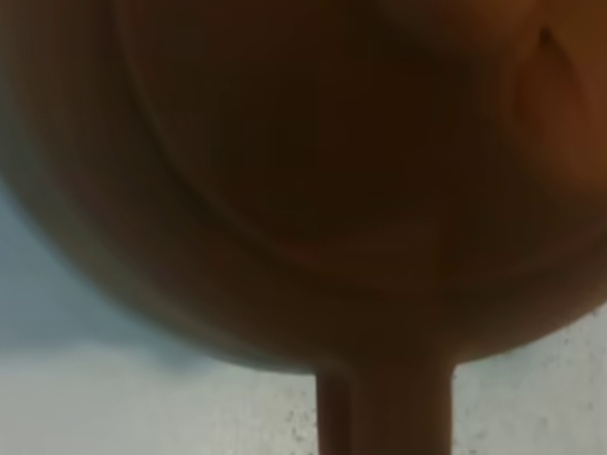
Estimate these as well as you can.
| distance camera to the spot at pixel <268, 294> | 9.6 cm |
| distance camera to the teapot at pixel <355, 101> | 8.8 cm |
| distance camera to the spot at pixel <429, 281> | 9.5 cm |
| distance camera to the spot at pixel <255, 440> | 17.0 cm |
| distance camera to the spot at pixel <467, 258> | 9.4 cm |
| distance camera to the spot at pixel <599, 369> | 17.4 cm |
